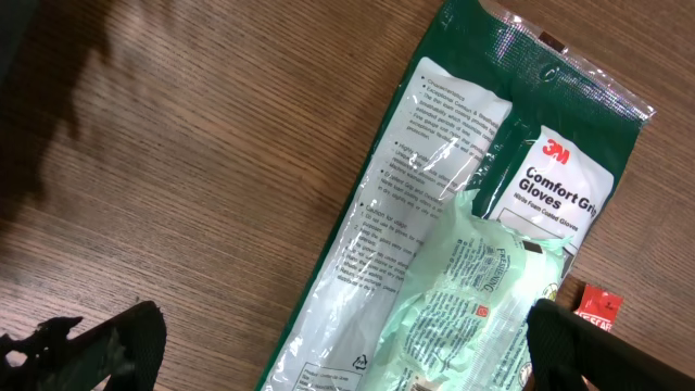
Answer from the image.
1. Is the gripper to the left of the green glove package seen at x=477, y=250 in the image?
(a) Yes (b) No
a
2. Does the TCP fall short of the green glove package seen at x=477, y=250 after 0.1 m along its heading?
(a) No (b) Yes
a
